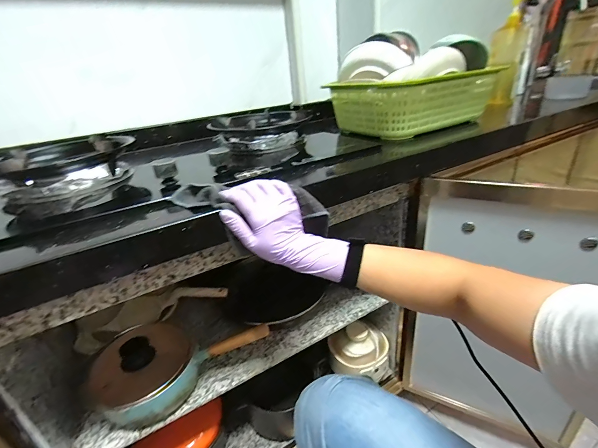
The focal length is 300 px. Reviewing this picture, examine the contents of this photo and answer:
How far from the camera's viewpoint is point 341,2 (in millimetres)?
954

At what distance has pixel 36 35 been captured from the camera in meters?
0.744

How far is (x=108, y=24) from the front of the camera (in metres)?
0.819

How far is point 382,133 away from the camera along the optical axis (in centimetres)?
69.8

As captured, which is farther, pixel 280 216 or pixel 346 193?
pixel 346 193

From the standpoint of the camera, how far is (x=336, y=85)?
726mm

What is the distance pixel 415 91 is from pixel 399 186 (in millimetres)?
194

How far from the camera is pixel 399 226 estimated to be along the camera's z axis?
749 mm

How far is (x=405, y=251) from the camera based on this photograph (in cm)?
40.2

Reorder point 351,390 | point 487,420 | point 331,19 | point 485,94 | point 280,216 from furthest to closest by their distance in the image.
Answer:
point 331,19 > point 487,420 > point 485,94 > point 351,390 > point 280,216

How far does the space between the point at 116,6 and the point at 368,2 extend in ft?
2.279

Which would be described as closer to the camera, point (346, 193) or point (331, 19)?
point (346, 193)

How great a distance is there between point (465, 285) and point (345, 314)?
19.06 inches

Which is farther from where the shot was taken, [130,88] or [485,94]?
[130,88]

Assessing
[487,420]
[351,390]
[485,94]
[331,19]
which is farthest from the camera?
[331,19]

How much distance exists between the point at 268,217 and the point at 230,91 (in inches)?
27.84

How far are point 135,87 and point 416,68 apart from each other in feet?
2.575

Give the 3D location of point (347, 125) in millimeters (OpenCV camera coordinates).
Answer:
(126, -254, 783)

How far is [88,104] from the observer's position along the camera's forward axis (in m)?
0.853

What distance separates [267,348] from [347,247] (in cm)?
42.2

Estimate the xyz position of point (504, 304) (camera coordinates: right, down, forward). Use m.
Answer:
(0.209, 0.082, 0.308)

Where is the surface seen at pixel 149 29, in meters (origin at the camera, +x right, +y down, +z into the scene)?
(-0.422, -0.549, 0.854)

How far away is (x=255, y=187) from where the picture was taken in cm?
41.4
